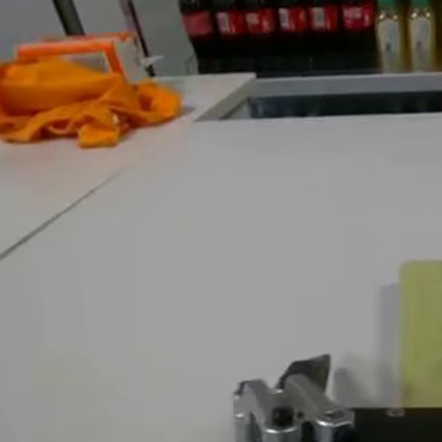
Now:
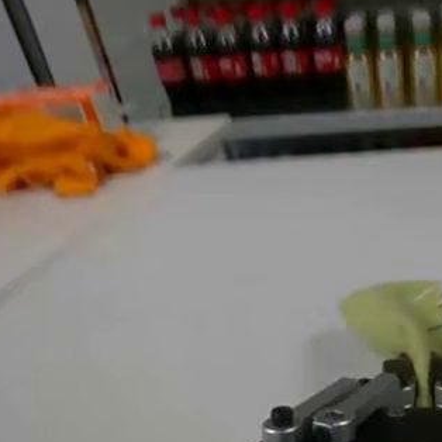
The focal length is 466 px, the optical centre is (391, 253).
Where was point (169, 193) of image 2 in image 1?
[191, 147]
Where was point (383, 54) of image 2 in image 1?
[415, 12]
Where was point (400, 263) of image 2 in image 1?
[426, 228]
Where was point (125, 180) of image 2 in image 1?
[149, 134]
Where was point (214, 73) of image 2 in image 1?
[241, 27]
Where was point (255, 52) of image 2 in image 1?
[283, 6]
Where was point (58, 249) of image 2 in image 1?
[79, 199]
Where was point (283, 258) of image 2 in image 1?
[305, 217]
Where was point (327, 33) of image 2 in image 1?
out of view
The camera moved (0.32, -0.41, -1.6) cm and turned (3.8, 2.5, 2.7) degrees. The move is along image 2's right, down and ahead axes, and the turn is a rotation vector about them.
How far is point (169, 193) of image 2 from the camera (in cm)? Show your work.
Same point in image 1: (191, 147)
Lens distortion: small
Corrected for the turn = (191, 147) rotated by (-3.8, -2.5, -2.7) degrees = (165, 187)
Parallax in y = 187 − 193 = -6 px, too small to triangulate
Depth by eye ≈ 53.8 cm
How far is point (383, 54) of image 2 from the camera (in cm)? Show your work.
Same point in image 1: (415, 12)
Lens distortion: small
Corrected for the turn = (415, 12) rotated by (-3.8, -2.5, -2.7) degrees = (384, 50)
Parallax in y = 50 − 54 = -4 px, too small to triangulate
Depth by eye ≈ 103.1 cm
